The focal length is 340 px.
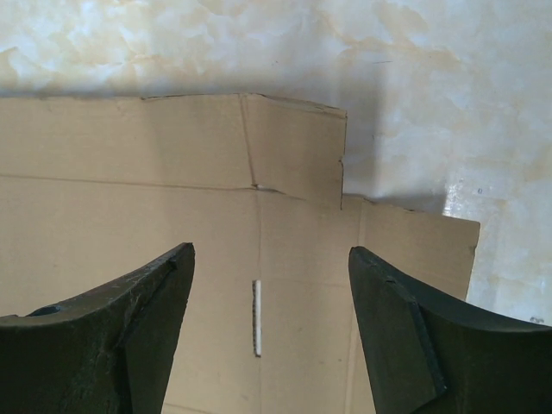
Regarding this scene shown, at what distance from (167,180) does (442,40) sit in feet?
0.580

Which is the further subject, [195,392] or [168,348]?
[195,392]

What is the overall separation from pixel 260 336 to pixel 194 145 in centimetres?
13.6

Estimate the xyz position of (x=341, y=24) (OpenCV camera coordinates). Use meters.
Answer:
(0.034, -0.097, 0.176)

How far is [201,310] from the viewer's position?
0.240m

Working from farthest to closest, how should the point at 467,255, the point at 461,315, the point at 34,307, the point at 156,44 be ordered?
the point at 34,307, the point at 156,44, the point at 467,255, the point at 461,315

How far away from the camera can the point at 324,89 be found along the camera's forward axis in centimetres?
18.6

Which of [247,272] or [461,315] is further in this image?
[247,272]

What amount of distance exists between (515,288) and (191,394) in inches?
9.29

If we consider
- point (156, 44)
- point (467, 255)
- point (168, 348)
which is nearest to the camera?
point (168, 348)

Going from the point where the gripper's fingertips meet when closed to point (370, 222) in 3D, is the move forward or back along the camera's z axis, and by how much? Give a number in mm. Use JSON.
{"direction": "forward", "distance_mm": 48}

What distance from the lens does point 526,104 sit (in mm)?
165

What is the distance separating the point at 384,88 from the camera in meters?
0.179

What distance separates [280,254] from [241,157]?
6.6 cm

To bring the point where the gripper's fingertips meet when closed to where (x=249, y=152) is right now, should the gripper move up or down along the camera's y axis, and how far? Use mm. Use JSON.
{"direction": "up", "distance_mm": 55}

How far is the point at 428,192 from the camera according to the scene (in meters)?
0.186

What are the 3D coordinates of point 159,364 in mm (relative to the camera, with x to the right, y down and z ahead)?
(-37, 49, 107)

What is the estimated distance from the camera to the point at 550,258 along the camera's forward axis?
17.9 cm

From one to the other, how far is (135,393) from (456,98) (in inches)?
7.36

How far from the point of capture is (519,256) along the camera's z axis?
0.599ft

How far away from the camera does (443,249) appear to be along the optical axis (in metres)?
0.180

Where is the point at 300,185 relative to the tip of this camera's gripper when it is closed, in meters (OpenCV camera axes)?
(0.018, -0.034, 0.044)

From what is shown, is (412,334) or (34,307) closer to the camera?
(412,334)

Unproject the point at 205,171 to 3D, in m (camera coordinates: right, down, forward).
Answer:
(-0.044, -0.024, 0.214)

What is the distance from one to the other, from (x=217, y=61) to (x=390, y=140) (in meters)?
0.108

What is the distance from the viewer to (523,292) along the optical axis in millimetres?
187

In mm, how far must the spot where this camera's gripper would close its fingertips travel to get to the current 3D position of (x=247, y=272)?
80
